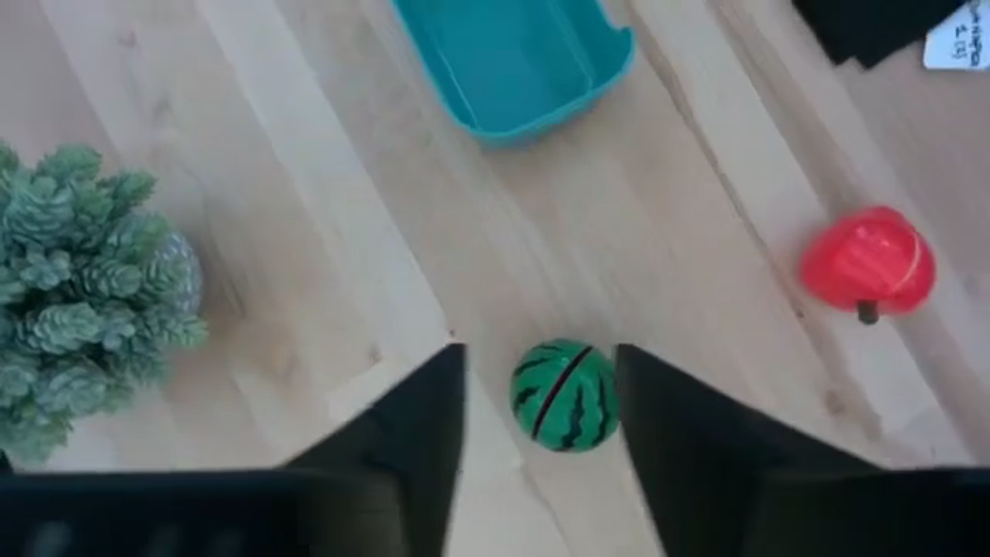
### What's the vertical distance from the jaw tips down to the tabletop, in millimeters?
193

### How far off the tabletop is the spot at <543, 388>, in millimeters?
53

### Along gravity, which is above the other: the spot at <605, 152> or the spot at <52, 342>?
spot at <52, 342>

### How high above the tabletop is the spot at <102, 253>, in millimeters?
90

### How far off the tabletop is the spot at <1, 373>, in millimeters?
119

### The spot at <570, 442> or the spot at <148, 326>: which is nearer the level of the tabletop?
spot at <570, 442>

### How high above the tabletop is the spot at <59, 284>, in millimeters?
106

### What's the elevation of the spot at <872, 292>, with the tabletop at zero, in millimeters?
45

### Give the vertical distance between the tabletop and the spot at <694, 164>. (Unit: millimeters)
0

